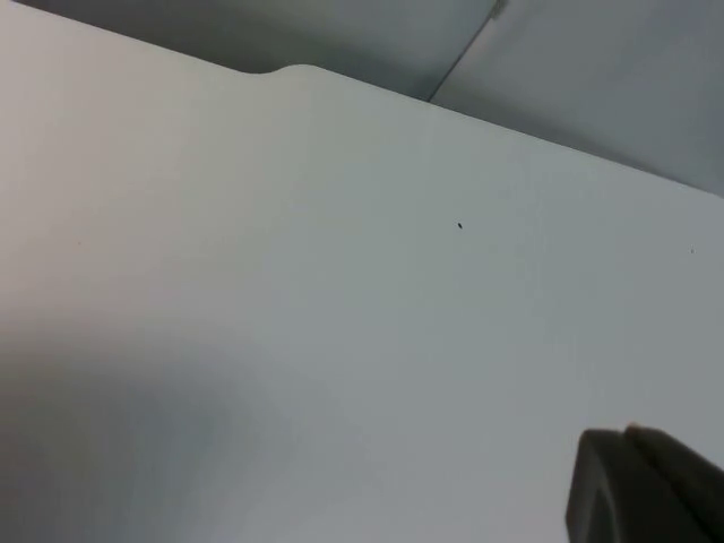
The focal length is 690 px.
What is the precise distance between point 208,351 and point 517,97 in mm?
377

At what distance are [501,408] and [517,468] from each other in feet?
0.15

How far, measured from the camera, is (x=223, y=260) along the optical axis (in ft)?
1.70

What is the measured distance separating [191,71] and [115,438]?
298mm

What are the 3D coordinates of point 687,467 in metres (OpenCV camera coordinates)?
(0.048, 0.026, 0.102)

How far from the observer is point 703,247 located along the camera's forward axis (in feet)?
2.26

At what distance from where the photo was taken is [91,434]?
44.8cm

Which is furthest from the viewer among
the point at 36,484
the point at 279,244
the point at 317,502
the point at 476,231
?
the point at 476,231

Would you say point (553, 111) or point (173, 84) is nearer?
point (173, 84)

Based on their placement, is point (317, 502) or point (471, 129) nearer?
point (317, 502)

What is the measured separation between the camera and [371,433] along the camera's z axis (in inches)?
20.08

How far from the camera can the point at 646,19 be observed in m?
0.54

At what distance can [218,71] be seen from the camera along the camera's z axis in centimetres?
57.3

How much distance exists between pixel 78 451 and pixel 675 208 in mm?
584

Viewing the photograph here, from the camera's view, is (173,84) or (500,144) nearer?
(173,84)

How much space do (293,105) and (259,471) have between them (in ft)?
0.99

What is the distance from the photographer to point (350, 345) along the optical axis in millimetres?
528

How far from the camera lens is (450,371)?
55.0cm

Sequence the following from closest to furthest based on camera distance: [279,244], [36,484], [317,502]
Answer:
1. [36,484]
2. [317,502]
3. [279,244]

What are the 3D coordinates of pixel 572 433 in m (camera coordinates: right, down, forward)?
(0.173, 0.117, 0.567)

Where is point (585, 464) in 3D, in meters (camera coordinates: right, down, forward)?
(0.037, 0.029, 0.115)

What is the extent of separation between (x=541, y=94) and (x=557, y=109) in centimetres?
2.6

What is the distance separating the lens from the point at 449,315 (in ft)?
1.86
